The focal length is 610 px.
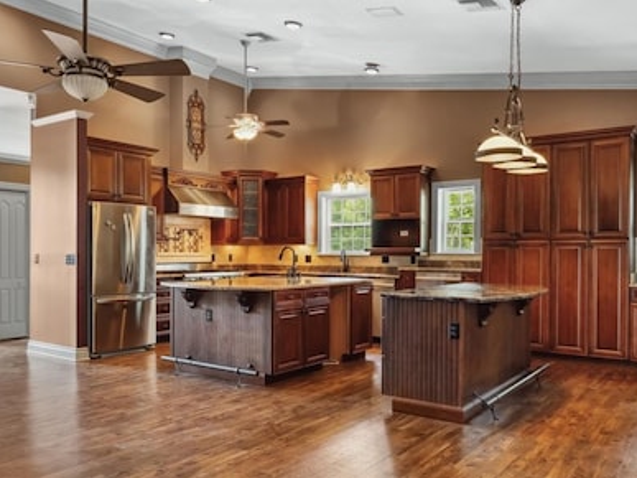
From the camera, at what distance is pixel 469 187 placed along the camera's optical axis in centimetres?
817

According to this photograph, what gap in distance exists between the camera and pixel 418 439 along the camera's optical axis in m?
3.98

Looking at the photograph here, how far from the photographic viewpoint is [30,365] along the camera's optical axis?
6.37 m

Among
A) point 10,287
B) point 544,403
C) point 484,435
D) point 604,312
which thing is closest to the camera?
point 484,435

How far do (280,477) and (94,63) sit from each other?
2.82 metres

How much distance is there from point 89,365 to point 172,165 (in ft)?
10.7

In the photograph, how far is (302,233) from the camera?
9022mm

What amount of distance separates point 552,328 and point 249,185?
4656 mm

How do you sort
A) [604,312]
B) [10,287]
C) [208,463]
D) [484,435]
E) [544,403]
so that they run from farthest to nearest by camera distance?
[10,287], [604,312], [544,403], [484,435], [208,463]

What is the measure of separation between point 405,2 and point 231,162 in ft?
14.1

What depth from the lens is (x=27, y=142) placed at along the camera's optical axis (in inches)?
372

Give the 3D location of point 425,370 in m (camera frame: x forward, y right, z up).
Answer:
(4.50, 0.78, -0.96)

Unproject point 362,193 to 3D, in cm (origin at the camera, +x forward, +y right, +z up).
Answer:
(891, 63, 65)

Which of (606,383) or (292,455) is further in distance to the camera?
(606,383)

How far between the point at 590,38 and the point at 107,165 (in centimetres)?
536

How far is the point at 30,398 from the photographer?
4938 mm

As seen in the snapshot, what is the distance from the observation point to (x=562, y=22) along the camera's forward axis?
5934 millimetres

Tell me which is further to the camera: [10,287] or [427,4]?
[10,287]

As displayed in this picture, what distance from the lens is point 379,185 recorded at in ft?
27.8

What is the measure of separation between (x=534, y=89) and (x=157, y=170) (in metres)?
4.92

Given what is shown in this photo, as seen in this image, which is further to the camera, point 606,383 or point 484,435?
point 606,383

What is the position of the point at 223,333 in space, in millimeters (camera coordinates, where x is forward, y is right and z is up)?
(5775, -914, -904)

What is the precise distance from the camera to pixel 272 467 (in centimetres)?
342
